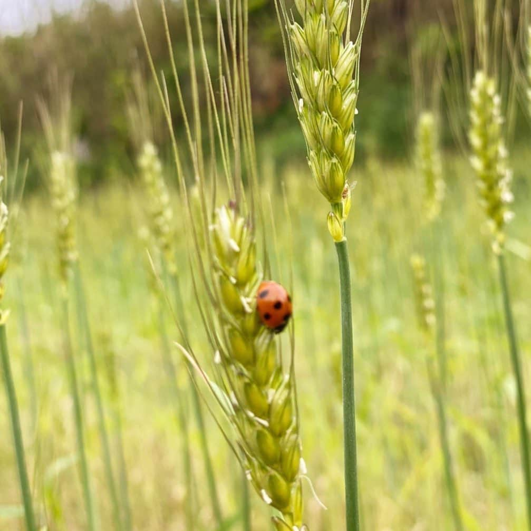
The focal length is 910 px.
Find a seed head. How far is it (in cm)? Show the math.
Position in the image: (255, 372)
Opposite edges: (223, 207), (290, 528)
Size in the image = √((290 − 223)² + (528 − 207)²) = 328 px
Real size ≈ 5.0 cm
Distance from the camera = focal length × real size / size in the image = 910 × 5.0 / 328 = 13.9 cm
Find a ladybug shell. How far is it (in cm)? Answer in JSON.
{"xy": [273, 306], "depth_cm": 13.9}
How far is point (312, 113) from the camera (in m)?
0.14
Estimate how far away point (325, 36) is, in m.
0.14
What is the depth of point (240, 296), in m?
0.14
